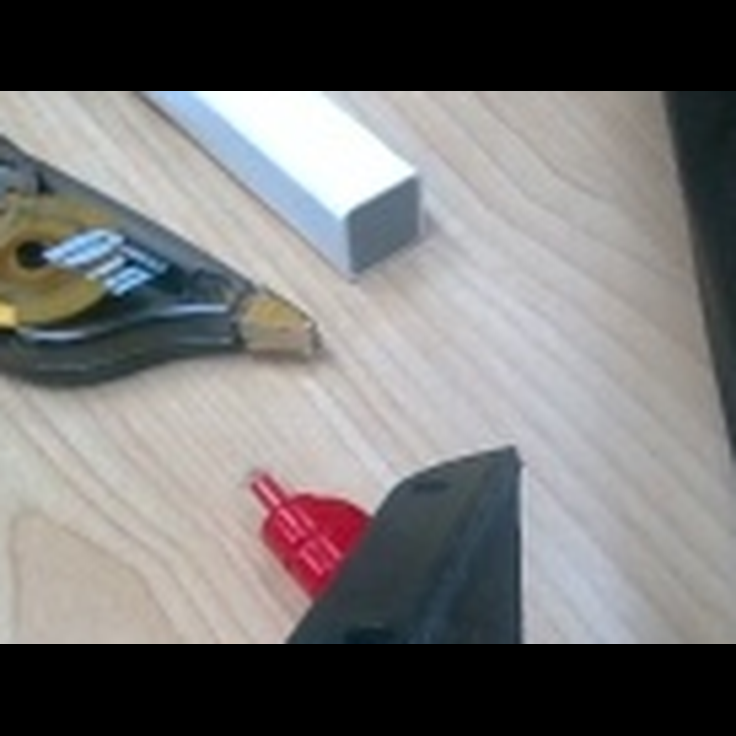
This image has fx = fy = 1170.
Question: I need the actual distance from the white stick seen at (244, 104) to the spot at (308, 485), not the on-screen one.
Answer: The estimated distance from the spot at (308, 485) to the white stick seen at (244, 104) is 81 mm.

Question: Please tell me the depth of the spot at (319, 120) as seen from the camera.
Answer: The camera's distance to the spot at (319, 120) comes out to 242 mm.

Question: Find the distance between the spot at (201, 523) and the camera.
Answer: The spot at (201, 523) lies at roughly 208 mm from the camera.

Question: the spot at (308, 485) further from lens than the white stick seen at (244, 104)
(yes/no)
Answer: no

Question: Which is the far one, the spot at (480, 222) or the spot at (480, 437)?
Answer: When the spot at (480, 222) and the spot at (480, 437) are compared by camera distance, the farther is the spot at (480, 222).

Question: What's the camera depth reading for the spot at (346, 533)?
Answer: The camera is separated from the spot at (346, 533) by 194 mm.

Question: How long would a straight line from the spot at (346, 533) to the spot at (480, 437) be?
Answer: Taking depth into account, the spot at (346, 533) and the spot at (480, 437) are 35 mm apart.

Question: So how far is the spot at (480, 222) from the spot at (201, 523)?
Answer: As the crow flies, the spot at (480, 222) to the spot at (201, 523) is 88 mm.

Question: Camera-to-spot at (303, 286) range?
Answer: In camera coordinates, the spot at (303, 286) has a depth of 242 mm.

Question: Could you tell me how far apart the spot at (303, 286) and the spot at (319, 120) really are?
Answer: The segment joining the spot at (303, 286) and the spot at (319, 120) has a length of 32 mm.

